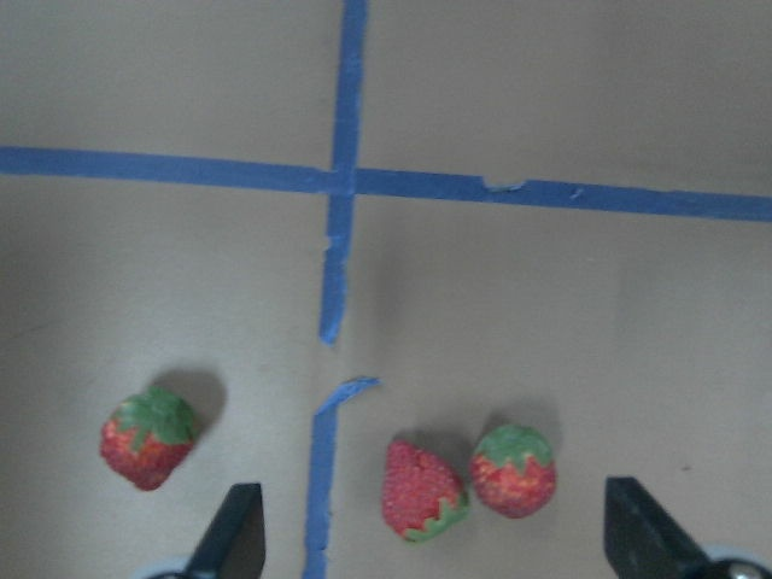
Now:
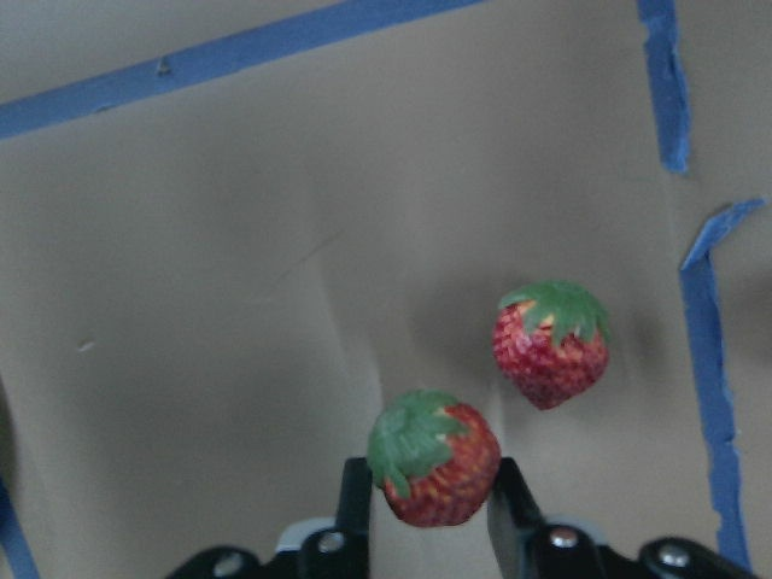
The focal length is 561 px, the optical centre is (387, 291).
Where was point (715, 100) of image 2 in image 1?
[363, 304]
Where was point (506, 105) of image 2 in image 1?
[218, 261]
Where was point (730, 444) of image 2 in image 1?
[322, 553]
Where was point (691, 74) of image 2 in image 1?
[351, 281]
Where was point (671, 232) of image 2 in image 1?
[313, 385]
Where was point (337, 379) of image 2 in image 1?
[34, 423]
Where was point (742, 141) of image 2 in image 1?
[375, 337]
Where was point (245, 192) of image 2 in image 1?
[3, 260]
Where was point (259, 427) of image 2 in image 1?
out of view
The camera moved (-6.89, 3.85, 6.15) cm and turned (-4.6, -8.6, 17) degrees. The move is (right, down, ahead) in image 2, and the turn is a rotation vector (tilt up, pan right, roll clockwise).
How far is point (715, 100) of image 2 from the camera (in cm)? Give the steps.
Match in image 1: (363, 304)
Lens distortion: small
With the camera's turn undone = (363, 304) rotated by (4.6, 8.6, -17) degrees = (444, 253)
Shift in x = 444 - 715 = -271 px
Pixels from centre = 444 - 387 = 57 px
Depth = (focal length · move right - pixels from centre · move ahead) / shift = (561 · (-6.89) - 57 · 6.15) / (-271) = (-3865.29 - 350.55) / (-271) = -4215.84 / (-271) = 15.6 cm
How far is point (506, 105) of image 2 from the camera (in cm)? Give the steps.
Match in image 1: (218, 261)
Lens distortion: small
With the camera's turn undone = (218, 261) rotated by (4.6, 8.6, -17) degrees = (297, 255)
Shift in x = 297 - 506 = -209 px
Pixels from centre = 297 - 387 = -90 px
Depth = (focal length · move right - pixels from centre · move ahead) / shift = (561 · (-6.89) - (-90) · 6.15) / (-209) = (-3865.29 - (-553.5)) / (-209) = -3311.79 / (-209) = 15.8 cm
